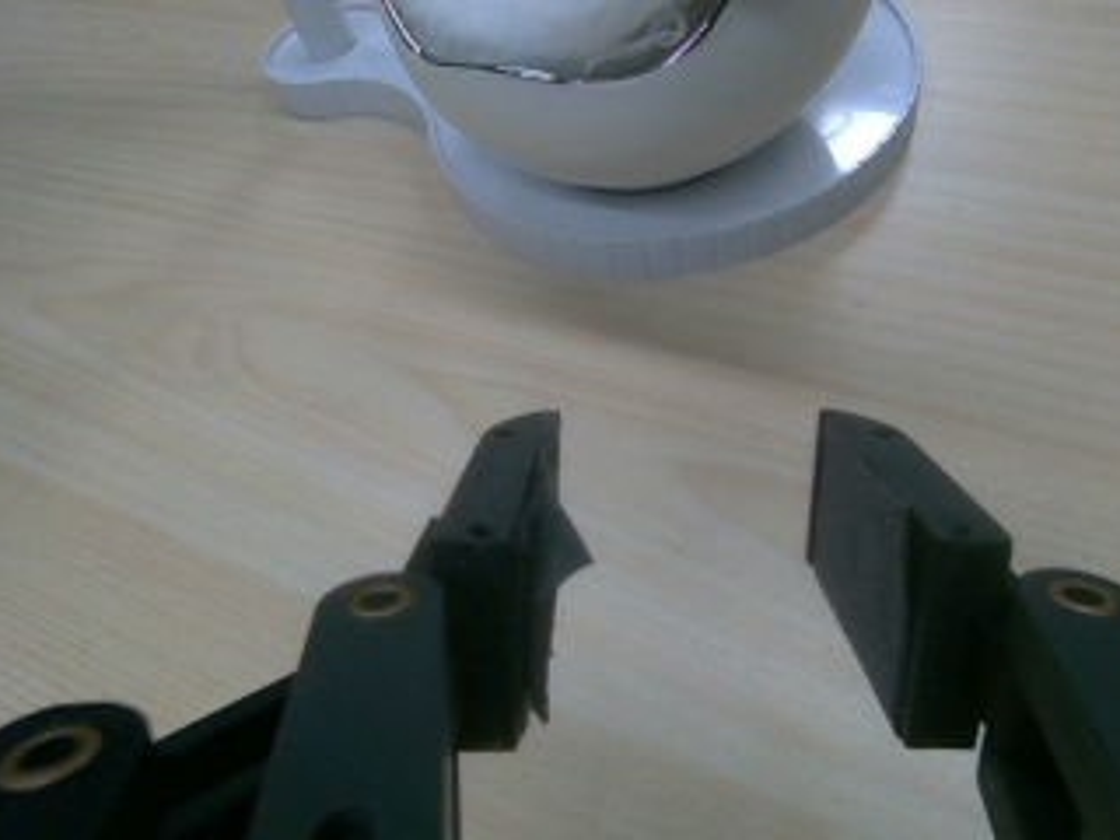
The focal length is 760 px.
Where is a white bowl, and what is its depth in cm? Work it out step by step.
Pixel: (642, 131)
Opposite edges: (435, 104), (820, 89)
Size in pixels = sqrt((820 - 435)^2 + (104 - 89)^2) = 385 px
Real size: about 9.9 cm
Depth = focal length * real size / size in pixels = 760 * 9.9 / 385 = 19.5 cm
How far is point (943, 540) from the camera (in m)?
0.072
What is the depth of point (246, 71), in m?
0.332
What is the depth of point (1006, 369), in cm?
19.1
